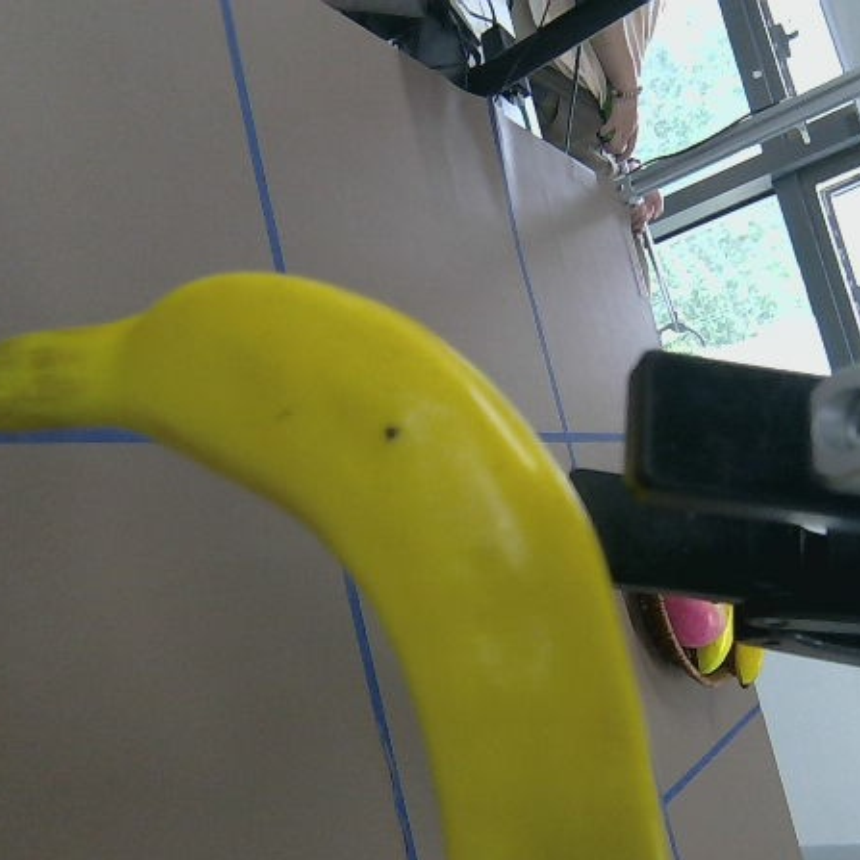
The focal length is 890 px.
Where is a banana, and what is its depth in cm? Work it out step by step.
Position in the image: (299, 385)
Endpoints: (141, 313), (668, 850)
Apparent size = √((668 - 141)² + (850 - 313)²) = 752 px
Real size ≈ 12.6 cm
Distance = focal length · real size / apparent size = 890 · 12.6 / 752 = 14.9 cm
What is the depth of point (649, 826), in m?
0.131
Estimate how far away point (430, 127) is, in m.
0.897
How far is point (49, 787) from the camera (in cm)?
41.0
